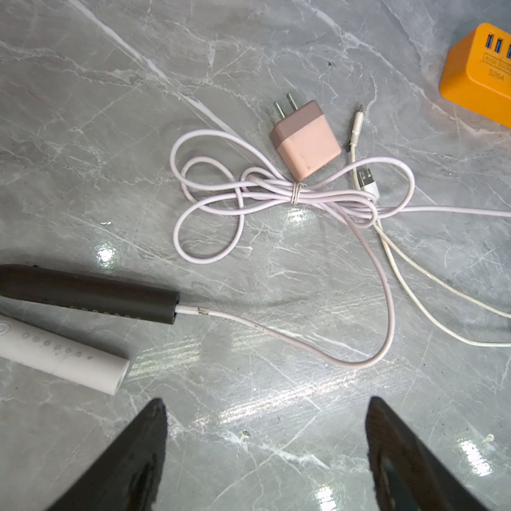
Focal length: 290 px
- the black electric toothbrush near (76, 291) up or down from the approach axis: Down.
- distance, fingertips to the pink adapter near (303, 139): 19 cm.
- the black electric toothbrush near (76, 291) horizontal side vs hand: Left.
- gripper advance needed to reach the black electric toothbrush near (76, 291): 11 cm.
